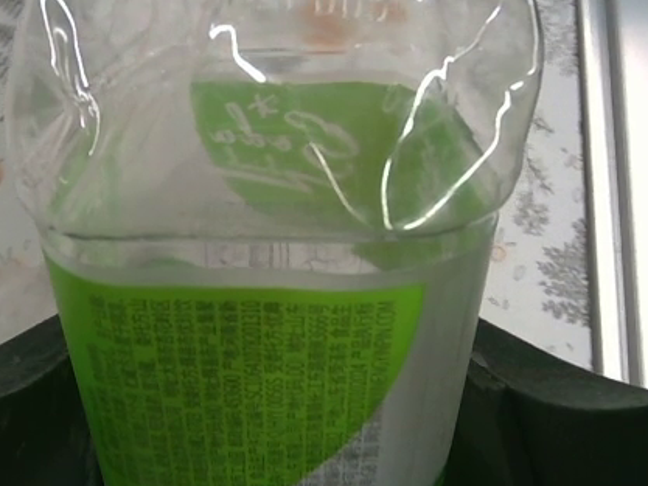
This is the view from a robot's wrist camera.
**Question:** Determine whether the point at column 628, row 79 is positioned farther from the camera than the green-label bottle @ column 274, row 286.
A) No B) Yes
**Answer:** B

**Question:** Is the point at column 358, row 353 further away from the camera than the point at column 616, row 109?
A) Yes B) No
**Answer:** B

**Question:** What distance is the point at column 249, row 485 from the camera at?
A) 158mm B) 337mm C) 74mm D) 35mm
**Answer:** C

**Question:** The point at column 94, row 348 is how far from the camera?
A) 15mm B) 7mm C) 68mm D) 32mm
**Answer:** C

